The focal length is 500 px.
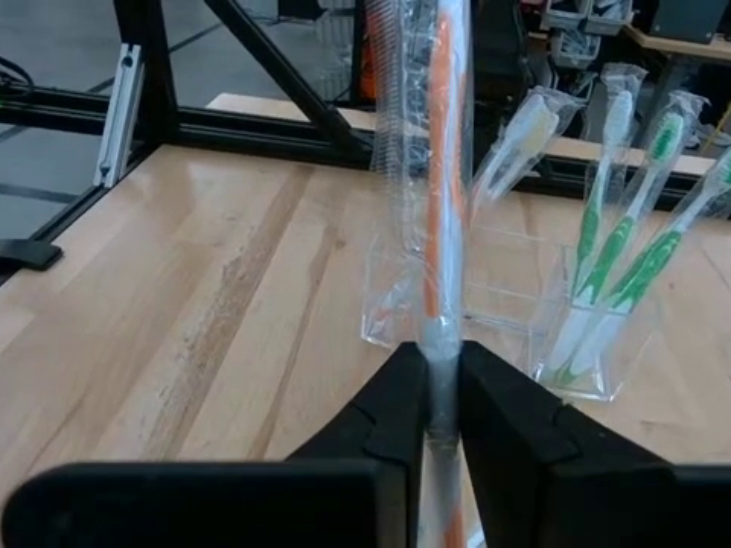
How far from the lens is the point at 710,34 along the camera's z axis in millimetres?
1677

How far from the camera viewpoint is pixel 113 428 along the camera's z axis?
286mm

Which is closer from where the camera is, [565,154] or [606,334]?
[606,334]

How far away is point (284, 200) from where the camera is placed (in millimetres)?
497

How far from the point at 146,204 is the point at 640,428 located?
17.59 inches

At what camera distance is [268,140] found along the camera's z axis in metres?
0.564

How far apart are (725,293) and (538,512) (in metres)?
0.477

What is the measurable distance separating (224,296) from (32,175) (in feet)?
6.974

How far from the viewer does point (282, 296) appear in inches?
15.15

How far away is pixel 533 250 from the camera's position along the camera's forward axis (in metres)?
0.459

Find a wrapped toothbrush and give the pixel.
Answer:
[430, 181]

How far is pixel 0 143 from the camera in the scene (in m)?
2.250

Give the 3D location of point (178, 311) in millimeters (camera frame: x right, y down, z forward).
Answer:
(-134, 27, 364)

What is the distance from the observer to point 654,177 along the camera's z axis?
0.938 feet

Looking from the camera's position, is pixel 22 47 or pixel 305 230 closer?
pixel 305 230

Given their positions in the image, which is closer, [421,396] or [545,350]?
[421,396]

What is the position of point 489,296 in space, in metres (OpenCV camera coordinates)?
(0.102, 0.018, 0.402)

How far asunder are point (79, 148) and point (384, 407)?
8.550ft
